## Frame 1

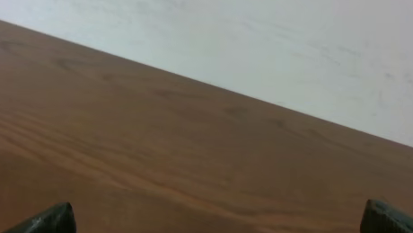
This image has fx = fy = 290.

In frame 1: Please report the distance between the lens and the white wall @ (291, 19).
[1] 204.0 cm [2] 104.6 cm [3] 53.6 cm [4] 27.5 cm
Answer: [3] 53.6 cm
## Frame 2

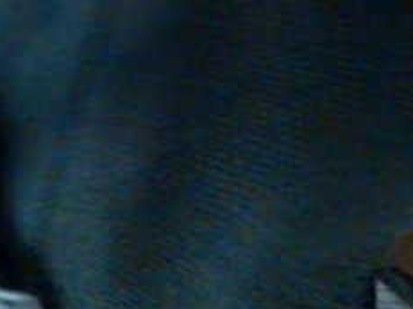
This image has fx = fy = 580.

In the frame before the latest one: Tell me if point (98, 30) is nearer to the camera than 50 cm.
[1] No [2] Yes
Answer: [1] No
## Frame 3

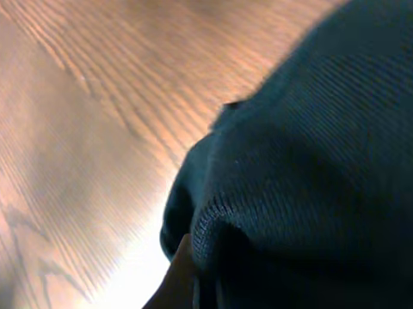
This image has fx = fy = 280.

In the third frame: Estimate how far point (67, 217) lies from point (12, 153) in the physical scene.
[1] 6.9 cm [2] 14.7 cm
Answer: [2] 14.7 cm
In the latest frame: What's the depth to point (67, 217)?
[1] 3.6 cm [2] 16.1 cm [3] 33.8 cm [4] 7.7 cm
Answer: [3] 33.8 cm
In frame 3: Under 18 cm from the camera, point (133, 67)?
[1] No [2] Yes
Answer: [1] No
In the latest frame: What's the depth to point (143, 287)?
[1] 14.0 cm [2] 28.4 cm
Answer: [2] 28.4 cm
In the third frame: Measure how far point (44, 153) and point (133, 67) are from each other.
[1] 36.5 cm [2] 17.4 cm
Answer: [2] 17.4 cm
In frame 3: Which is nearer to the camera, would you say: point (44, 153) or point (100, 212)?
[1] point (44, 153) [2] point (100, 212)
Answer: [2] point (100, 212)
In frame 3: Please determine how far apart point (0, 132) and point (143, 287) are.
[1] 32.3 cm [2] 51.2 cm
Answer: [1] 32.3 cm
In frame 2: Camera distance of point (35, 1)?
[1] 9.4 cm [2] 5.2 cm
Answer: [1] 9.4 cm
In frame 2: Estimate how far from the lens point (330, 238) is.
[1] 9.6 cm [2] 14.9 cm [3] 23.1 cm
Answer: [1] 9.6 cm
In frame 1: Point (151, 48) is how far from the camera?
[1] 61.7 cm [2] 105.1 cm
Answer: [1] 61.7 cm
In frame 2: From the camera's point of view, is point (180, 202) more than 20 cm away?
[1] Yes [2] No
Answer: [2] No
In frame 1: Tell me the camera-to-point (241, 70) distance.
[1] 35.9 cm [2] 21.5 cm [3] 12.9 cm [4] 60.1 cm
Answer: [4] 60.1 cm
